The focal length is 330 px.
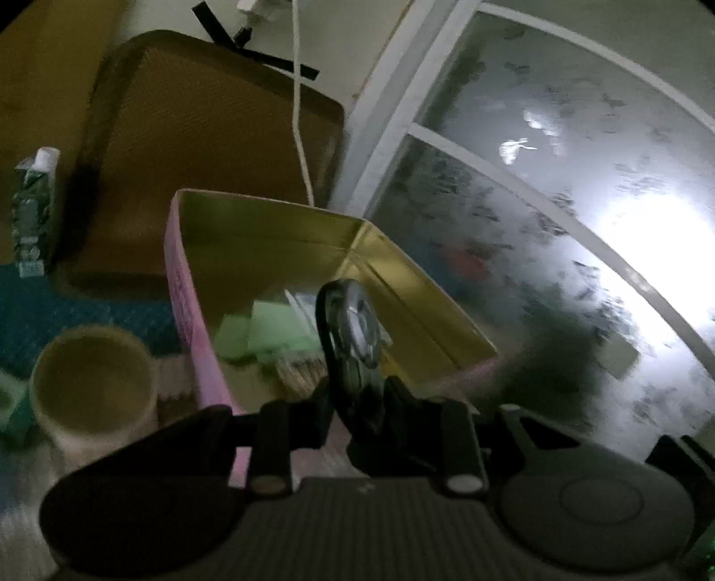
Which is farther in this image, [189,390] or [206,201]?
[206,201]

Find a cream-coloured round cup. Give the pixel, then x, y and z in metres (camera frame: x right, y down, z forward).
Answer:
(93,380), at (-0.151, 0.042, 0.135)

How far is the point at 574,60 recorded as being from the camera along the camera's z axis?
0.995ft

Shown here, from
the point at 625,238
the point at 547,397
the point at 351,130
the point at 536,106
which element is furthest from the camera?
the point at 351,130

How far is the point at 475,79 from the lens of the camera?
403 millimetres

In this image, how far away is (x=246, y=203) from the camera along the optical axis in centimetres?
37.3

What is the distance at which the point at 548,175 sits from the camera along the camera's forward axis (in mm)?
374

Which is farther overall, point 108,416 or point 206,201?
point 206,201

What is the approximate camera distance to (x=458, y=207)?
1.527ft

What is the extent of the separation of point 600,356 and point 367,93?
52.7 centimetres

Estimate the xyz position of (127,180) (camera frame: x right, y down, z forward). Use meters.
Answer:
(-0.270, -0.141, 0.285)

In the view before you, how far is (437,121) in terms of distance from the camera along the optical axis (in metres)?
0.457

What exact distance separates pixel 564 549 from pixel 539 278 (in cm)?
43.1

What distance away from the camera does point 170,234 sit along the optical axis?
0.909ft

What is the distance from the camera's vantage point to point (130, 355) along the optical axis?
162 millimetres

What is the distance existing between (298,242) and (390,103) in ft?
0.904

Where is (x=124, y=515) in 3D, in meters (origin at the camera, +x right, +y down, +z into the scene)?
(-0.046, 0.040, 0.041)

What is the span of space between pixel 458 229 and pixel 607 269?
0.736 ft
